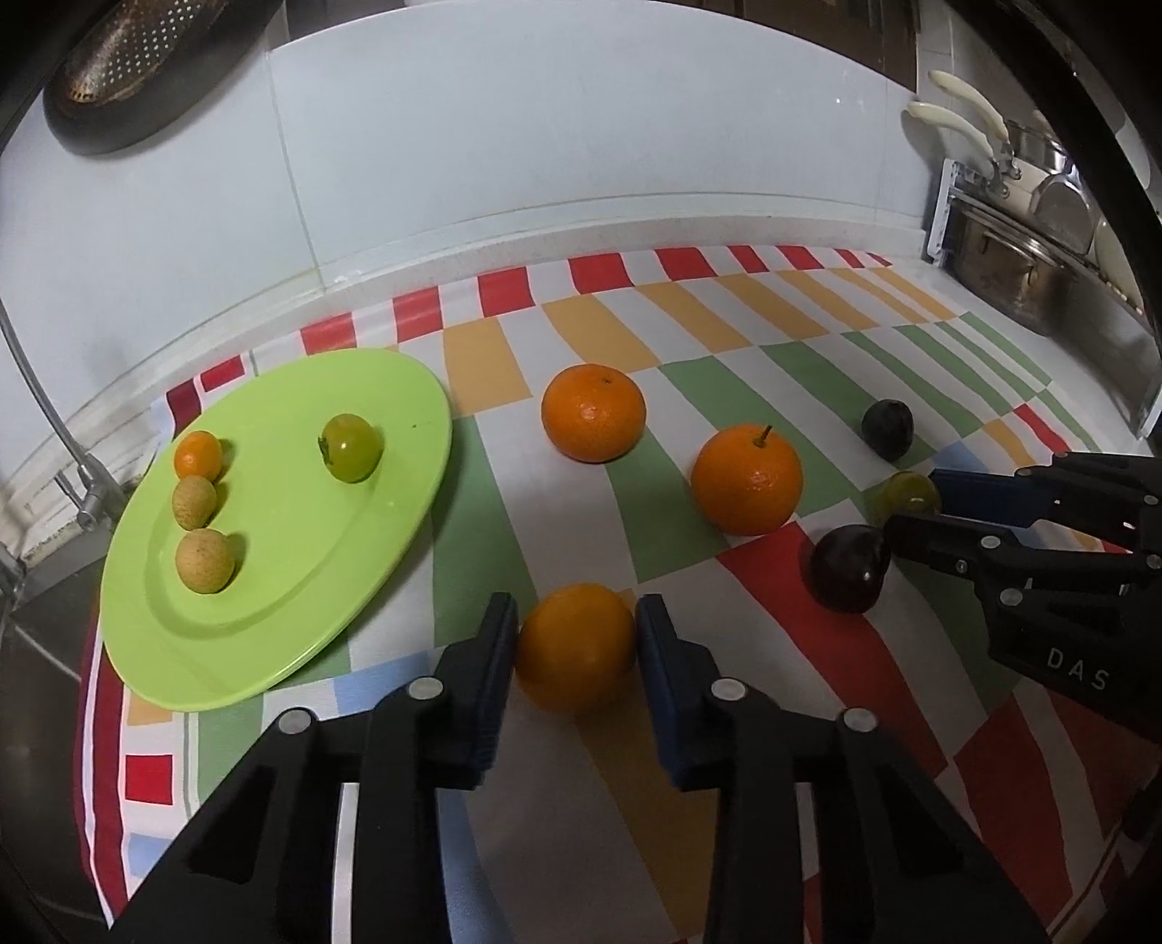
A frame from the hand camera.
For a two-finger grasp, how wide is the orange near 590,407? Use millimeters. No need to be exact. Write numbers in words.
forty-one millimetres
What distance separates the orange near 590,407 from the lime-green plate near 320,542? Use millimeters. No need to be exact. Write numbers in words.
one hundred twenty millimetres
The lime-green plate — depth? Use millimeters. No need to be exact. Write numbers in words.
one hundred fifty-nine millimetres
